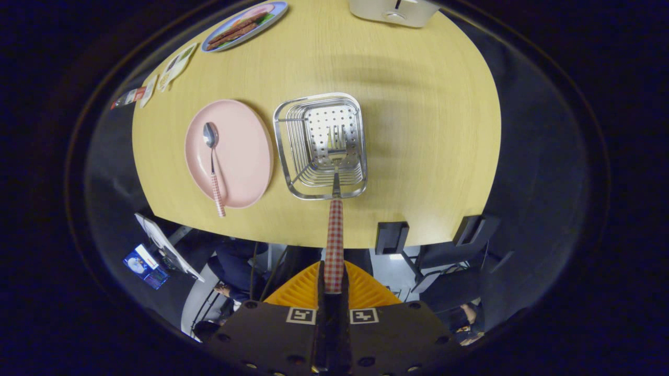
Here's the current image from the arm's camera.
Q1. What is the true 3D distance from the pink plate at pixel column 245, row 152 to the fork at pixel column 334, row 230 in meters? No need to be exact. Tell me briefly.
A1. Roughly 0.21 m.

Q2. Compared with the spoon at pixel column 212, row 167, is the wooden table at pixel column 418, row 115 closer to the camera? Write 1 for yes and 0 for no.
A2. 1

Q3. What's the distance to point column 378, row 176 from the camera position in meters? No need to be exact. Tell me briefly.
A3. Roughly 0.24 m.

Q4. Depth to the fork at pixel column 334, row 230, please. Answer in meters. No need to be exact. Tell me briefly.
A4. About 0.13 m from the camera.

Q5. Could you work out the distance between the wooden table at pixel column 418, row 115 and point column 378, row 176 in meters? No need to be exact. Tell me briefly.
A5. Just about 0.12 m.

